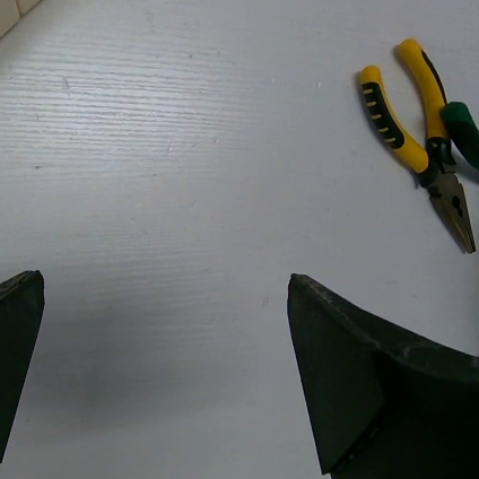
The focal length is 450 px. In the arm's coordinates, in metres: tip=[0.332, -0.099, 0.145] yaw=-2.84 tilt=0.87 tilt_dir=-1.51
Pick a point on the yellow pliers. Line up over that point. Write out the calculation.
Yellow pliers: pixel (432, 162)
Where the gripper would land: (112, 250)
Gap right in the image ≈ 0.224 m
Gap up in the image ≈ 0.060 m
Image right, in the arm's axes = (cos(yaw), sin(yaw)) = (cos(-2.84), sin(-2.84)) = (-0.955, -0.297)
Image up, in the arm's axes = (-sin(yaw), cos(yaw)) = (0.297, -0.955)
Move = gap right × image right + gap up × image up = 0.224 × (-0.955, -0.297) + 0.060 × (0.297, -0.955) = (-0.196, -0.124) m
New position = tip + move = (0.332, -0.099) + (-0.196, -0.124) = (0.136, -0.223) m
Length of the move = √((-0.196)² + (-0.124)²) = 0.232 m
Lined up before moving (within 0.02 m)? 0.232 ≥ 0.02, so no
